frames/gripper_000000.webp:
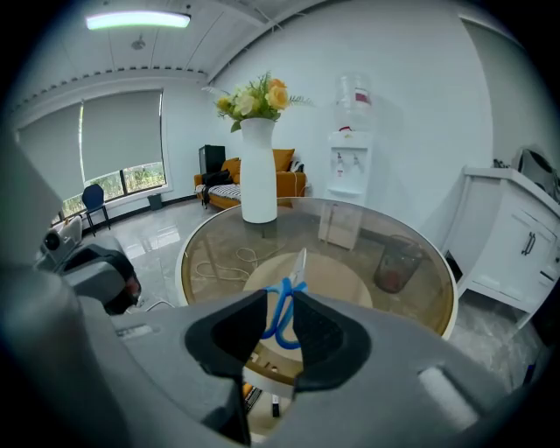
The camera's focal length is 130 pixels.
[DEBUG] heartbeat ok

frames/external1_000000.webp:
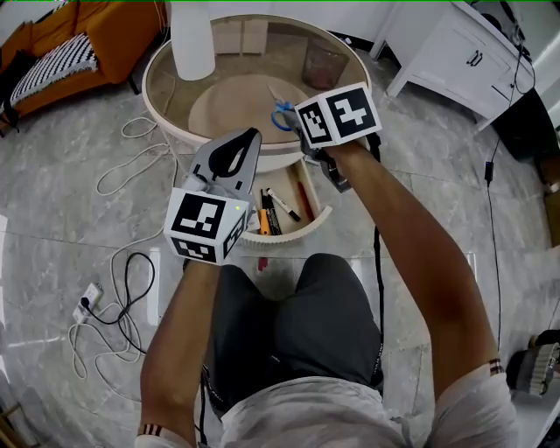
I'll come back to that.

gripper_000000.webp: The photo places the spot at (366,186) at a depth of 76.1 centimetres.
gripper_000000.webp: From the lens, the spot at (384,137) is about 75.9 centimetres away.
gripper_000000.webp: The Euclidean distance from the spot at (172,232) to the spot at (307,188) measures 159.9 centimetres.
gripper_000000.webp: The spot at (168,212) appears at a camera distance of 188.7 centimetres.
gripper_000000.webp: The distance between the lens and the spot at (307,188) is 142.4 centimetres.
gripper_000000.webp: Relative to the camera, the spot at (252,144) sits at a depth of 25.9 centimetres.
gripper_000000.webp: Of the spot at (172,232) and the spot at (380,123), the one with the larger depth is the spot at (172,232).
